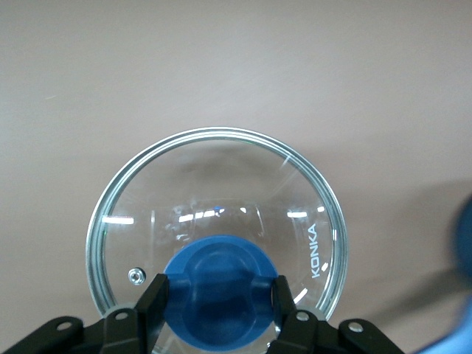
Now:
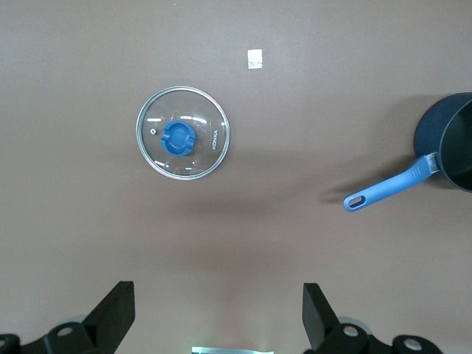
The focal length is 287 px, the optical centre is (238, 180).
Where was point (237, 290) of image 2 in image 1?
out of view
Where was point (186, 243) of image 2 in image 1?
out of view
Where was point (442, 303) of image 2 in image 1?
out of view
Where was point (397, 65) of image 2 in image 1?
[400, 147]
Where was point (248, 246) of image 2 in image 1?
out of view
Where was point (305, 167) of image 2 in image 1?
hidden
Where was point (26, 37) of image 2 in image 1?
out of view
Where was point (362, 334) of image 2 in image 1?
on the gripper
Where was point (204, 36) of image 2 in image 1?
[99, 140]
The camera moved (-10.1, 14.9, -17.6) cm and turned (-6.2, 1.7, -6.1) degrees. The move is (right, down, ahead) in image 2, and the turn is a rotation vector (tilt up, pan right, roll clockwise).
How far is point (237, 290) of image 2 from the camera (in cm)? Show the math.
Same point in image 1: out of view, so can't triangulate
Depth by eye ≈ 62.2 cm
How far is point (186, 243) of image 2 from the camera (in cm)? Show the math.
Same point in image 1: out of view, so can't triangulate
Depth by eye ≈ 59.2 cm
